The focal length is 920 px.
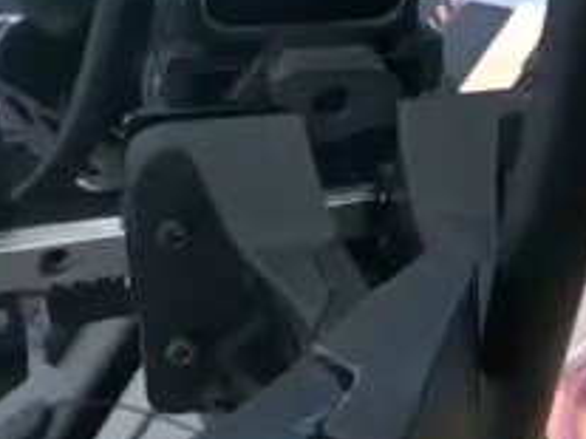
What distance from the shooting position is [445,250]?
10.1 centimetres

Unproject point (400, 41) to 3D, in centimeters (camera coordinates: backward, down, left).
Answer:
(-19.0, -3.7, -2.2)

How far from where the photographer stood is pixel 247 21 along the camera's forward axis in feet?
0.594

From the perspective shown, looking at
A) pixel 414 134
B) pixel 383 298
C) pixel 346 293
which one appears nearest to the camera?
pixel 383 298

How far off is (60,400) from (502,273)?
1.102 meters

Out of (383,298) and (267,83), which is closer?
(383,298)

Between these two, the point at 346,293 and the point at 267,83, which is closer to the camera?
the point at 346,293

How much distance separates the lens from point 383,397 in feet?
0.227

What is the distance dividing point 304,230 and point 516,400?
0.201 ft

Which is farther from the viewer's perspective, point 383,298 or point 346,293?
point 346,293

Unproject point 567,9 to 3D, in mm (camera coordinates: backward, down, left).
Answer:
(-77, -18, -24)

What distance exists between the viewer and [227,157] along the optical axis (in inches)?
6.38

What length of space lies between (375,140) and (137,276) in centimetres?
5.1

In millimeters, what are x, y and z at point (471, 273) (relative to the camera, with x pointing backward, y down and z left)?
(-94, 6, -18)

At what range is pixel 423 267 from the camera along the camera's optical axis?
0.314 feet

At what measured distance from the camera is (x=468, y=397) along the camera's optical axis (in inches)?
3.69

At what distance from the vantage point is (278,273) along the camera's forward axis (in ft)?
0.490

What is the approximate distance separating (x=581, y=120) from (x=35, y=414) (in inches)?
44.47

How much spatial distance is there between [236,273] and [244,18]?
0.049m

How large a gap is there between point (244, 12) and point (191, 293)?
0.176ft

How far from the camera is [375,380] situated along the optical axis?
0.072m

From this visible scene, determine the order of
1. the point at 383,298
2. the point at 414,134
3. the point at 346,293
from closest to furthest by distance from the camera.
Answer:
the point at 383,298, the point at 346,293, the point at 414,134

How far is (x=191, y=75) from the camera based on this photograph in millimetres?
182
